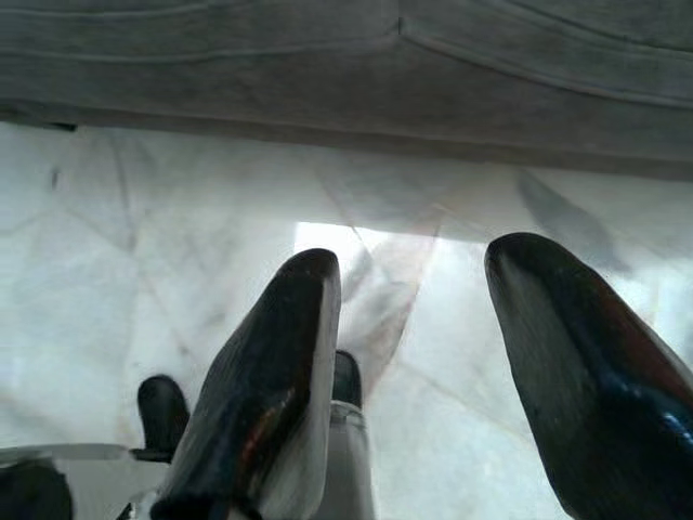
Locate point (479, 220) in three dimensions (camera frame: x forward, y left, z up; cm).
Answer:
(68.7, -21.5, 4.8)

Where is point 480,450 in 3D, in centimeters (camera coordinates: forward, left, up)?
(63.1, -20.1, -29.5)

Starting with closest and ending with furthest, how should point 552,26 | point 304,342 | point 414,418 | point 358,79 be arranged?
1. point 304,342
2. point 552,26
3. point 358,79
4. point 414,418

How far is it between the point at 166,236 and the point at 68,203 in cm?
18.4

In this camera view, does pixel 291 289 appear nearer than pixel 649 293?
Yes

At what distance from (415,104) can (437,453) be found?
50.8 centimetres

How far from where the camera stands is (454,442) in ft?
2.087

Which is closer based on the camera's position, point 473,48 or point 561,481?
point 561,481

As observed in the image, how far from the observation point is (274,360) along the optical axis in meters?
0.058

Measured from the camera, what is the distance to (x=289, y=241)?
69.1cm

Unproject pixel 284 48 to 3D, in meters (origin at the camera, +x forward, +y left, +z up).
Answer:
(0.327, 0.045, 0.153)

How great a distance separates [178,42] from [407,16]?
0.173 m

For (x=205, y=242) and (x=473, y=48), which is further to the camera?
(x=205, y=242)

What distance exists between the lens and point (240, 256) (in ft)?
2.258

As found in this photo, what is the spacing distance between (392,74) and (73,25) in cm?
24.2

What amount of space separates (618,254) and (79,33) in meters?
0.743

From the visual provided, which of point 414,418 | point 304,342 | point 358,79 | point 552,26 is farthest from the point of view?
point 414,418

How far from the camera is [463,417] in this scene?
0.641 meters

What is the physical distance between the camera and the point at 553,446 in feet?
0.226

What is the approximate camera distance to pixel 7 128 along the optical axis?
0.770m

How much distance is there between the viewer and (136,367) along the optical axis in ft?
2.214

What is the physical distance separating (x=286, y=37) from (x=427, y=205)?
0.419m

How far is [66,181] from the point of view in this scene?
28.74 inches
